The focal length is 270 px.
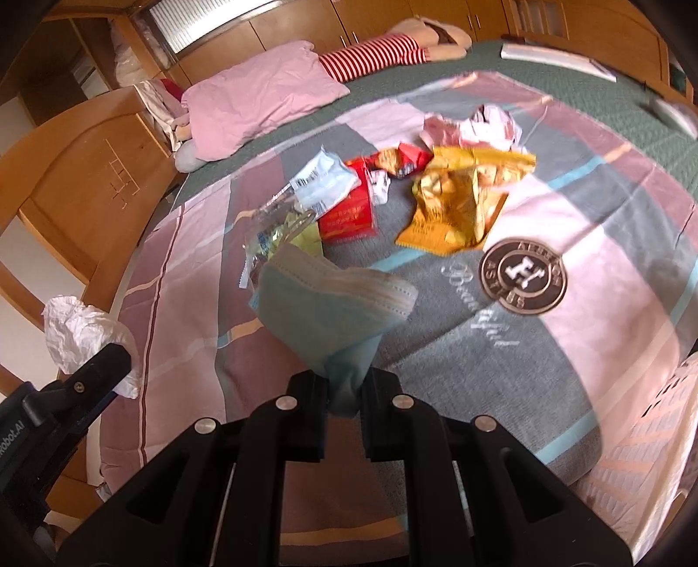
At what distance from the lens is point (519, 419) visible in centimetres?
13.2

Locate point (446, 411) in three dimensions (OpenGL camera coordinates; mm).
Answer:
(67, -86, -155)

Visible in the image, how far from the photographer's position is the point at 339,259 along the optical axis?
267 mm

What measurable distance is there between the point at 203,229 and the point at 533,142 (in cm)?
55.8

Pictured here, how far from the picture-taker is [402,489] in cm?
13.4

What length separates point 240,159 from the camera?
23.61 inches

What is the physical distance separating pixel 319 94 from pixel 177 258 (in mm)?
579

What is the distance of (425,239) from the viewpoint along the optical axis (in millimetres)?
235

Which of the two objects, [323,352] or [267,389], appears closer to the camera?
[323,352]

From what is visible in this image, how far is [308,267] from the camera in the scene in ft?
0.358

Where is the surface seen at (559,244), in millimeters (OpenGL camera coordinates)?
(194, 36, -186)

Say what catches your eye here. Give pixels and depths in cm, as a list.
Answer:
- red packet (349,216): 25.6 cm
- light blue face mask (336,314): 9.3 cm
- small red-and-orange wrapper (402,159): 28.9 cm
- yellow snack bag (463,205): 20.0 cm

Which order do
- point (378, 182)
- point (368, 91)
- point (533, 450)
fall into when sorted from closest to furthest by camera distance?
1. point (533, 450)
2. point (378, 182)
3. point (368, 91)

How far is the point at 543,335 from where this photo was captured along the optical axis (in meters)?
0.155

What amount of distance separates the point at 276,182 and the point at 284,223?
0.681 feet

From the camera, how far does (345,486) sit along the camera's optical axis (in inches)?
5.72

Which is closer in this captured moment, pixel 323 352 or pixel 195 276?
pixel 323 352

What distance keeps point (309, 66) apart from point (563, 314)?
92.8cm
